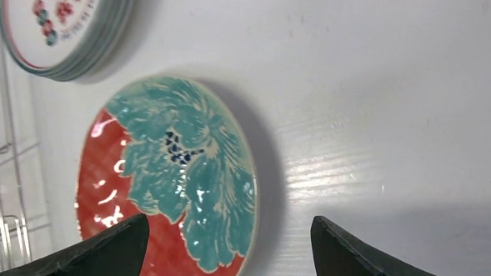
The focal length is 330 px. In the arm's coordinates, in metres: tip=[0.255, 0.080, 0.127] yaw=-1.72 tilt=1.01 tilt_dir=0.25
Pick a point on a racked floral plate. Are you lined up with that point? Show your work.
Racked floral plate: at (167, 156)
Going straight down, the gripper lands at: (312, 210)
Offset right in the image ≈ -0.130 m
Offset up in the image ≈ 0.045 m
Image right, in the arm's axes = (cos(yaw), sin(yaw)) = (cos(-1.72), sin(-1.72)) = (-0.149, -0.989)
Image up, in the arm's axes = (-sin(yaw), cos(yaw)) = (0.989, -0.149)
Move = offset right × image right + offset up × image up = -0.130 × (-0.149, -0.989) + 0.045 × (0.989, -0.149) = (0.064, 0.122) m
New position = tip + move = (0.255, 0.080) + (0.064, 0.122) = (0.319, 0.202) m
Distance to move = √(0.064² + 0.122²) = 0.138 m
Lined up (within 0.02 m)? 0.138 ≥ 0.02, so no
